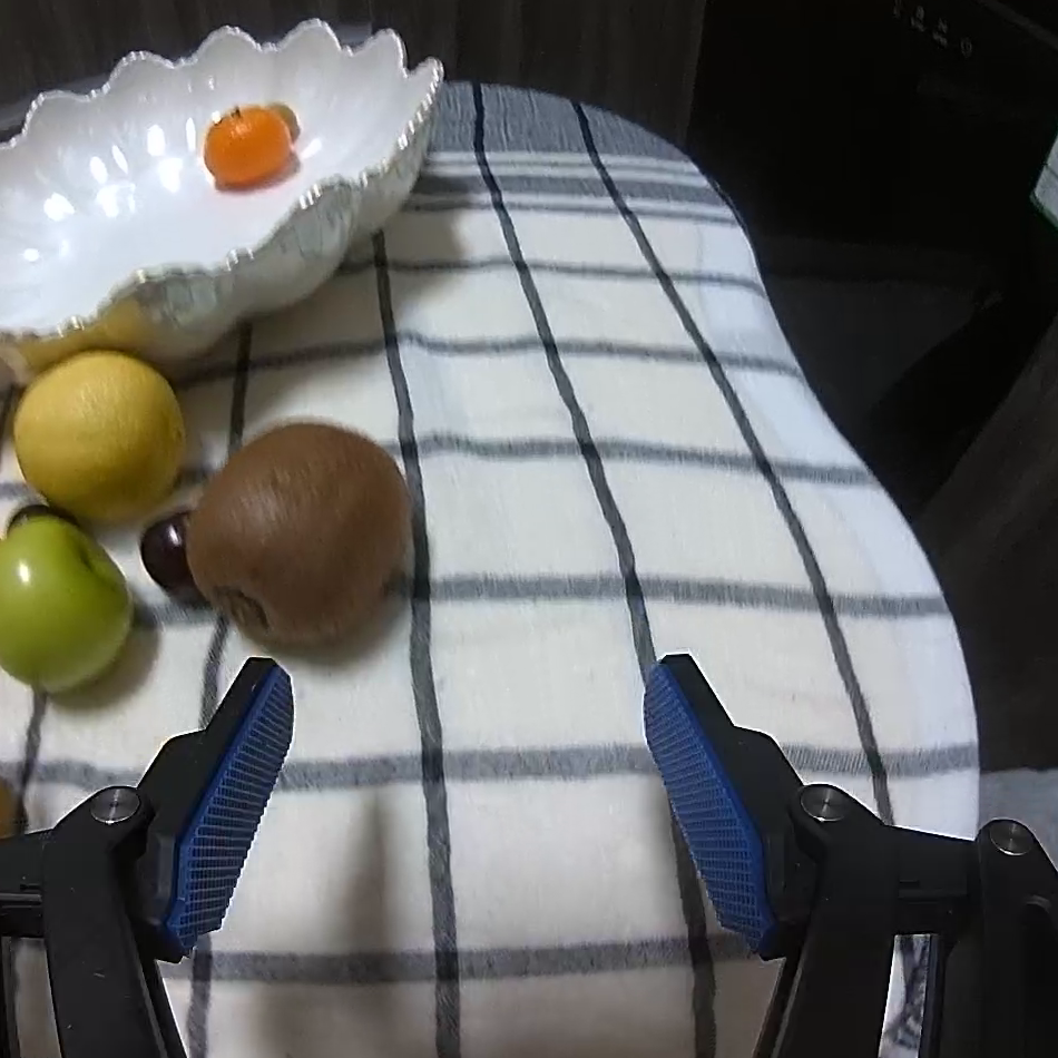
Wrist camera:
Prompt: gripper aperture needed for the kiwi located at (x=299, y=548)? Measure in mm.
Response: 54 millimeters

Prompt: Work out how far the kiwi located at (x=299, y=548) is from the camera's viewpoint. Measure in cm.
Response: 15.9 centimeters

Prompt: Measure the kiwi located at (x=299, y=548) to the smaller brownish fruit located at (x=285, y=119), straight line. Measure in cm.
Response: 29.3 centimeters

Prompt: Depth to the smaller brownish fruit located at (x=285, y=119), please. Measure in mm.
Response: 339 millimeters

